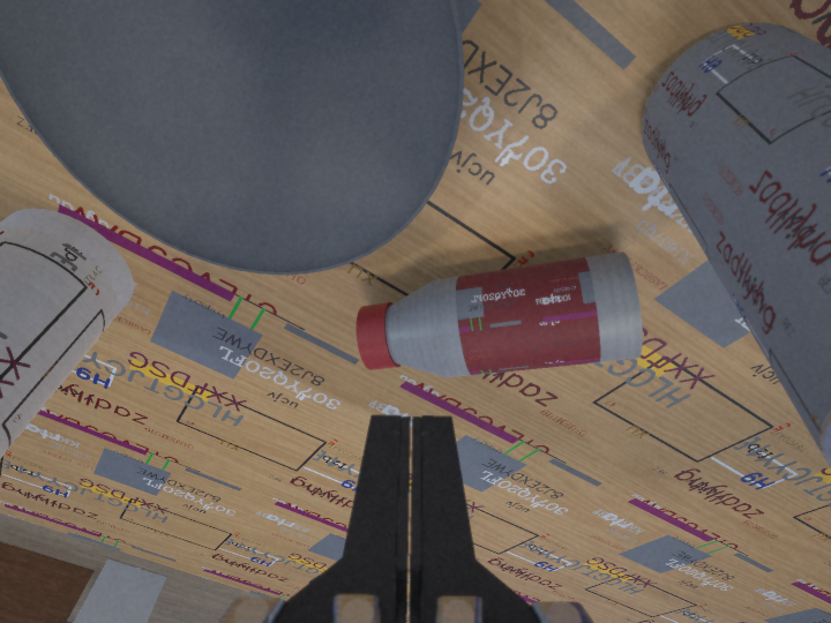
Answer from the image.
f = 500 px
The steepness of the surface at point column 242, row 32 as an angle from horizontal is 0°.
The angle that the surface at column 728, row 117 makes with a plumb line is 0°.
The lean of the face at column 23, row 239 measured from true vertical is 0°.
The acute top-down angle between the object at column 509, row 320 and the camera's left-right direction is 15°.
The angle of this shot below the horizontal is 48°.
